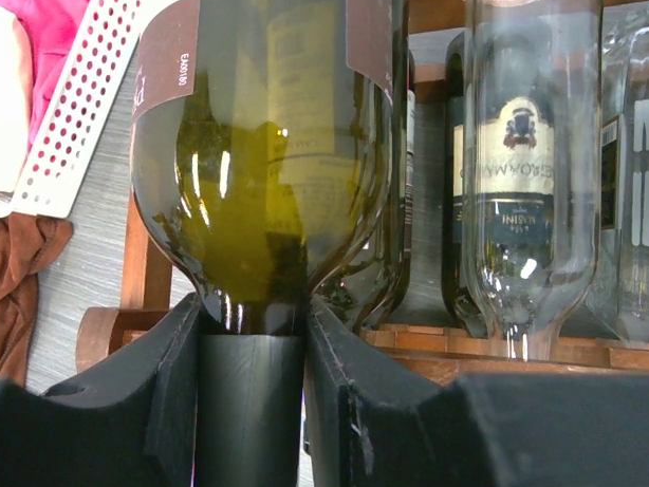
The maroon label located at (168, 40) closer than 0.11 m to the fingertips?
Yes
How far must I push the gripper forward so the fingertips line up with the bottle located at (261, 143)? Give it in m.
0.006 m
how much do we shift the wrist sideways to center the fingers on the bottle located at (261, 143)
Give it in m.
0.003 m to the right
